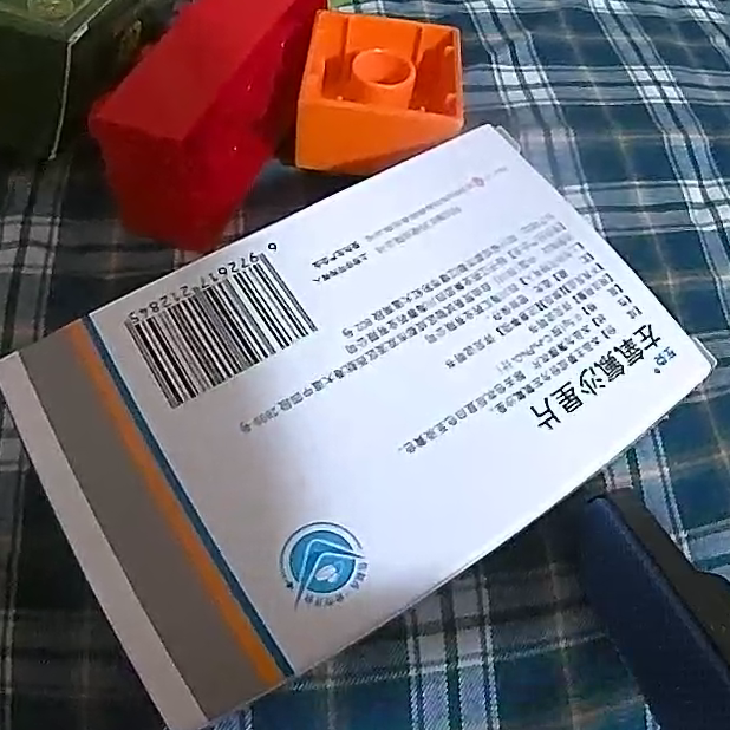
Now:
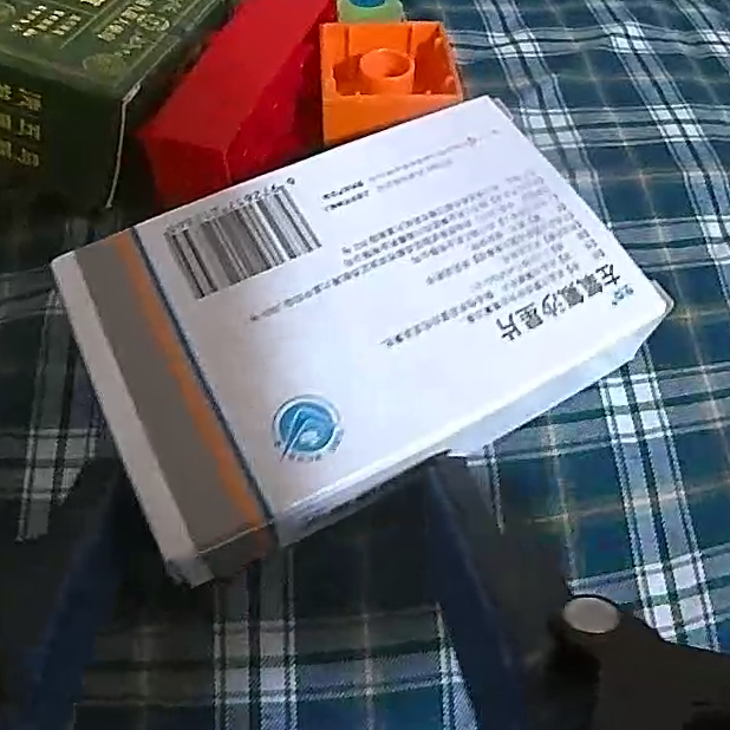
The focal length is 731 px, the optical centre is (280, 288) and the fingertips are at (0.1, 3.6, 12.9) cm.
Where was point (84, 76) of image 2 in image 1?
[29, 16]
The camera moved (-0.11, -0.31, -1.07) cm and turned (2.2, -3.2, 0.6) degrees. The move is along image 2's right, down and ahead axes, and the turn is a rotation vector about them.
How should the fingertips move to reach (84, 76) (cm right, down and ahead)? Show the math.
Match in image 1: (29, 16)
Lens distortion: too large to triangulate
Depth: about 14.0 cm
Right of the camera: about -4.0 cm
Down from the camera: about -4.3 cm
From the fingertips = (right, down, depth) - fingertips = (-4.0, -4.3, 14.0) - (0.1, 3.6, 12.9) = (-4.1, -7.9, 1.1) cm
If I closed now, would that point be between the fingertips? no
